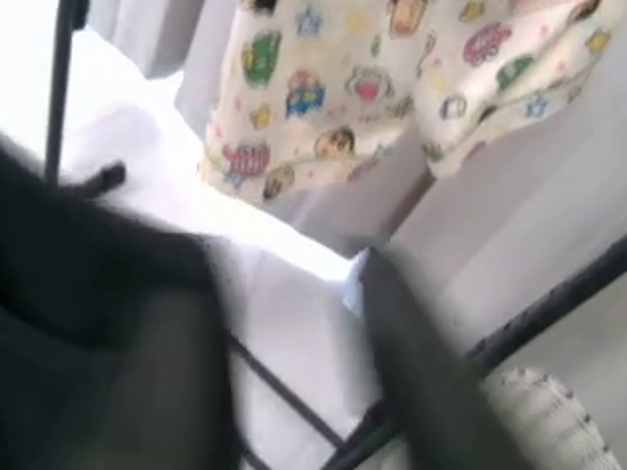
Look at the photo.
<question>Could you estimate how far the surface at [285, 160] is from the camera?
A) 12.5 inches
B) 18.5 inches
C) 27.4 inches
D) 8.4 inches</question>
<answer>C</answer>
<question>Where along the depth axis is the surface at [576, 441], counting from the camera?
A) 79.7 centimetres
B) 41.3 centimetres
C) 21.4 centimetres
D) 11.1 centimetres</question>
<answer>A</answer>
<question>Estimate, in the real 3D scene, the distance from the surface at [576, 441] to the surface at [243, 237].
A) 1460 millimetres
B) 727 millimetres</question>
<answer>B</answer>
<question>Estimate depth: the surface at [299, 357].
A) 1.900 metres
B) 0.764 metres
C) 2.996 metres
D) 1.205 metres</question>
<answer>D</answer>
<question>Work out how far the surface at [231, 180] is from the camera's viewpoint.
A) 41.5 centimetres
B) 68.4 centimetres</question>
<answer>B</answer>
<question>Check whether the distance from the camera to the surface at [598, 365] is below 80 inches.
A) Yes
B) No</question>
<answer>A</answer>
